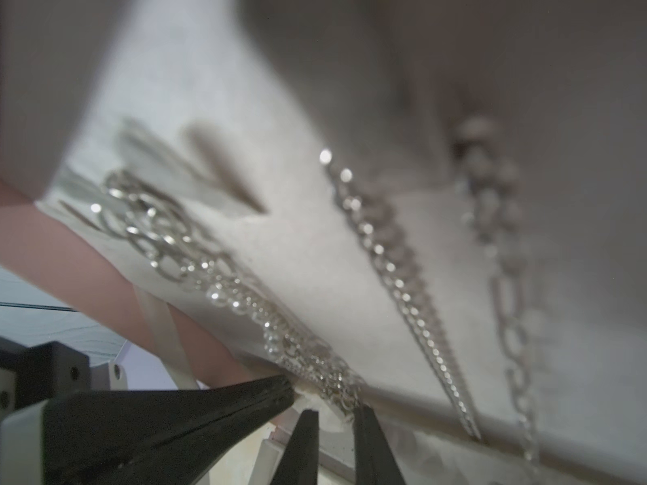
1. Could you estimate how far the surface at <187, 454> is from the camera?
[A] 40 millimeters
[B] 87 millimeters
B
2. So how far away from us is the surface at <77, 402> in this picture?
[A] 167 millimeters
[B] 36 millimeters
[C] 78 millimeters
C
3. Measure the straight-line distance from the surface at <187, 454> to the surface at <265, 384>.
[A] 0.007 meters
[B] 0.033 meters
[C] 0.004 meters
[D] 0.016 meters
B
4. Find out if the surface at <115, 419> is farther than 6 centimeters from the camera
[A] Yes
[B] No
A
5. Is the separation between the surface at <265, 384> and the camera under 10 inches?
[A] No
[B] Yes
B
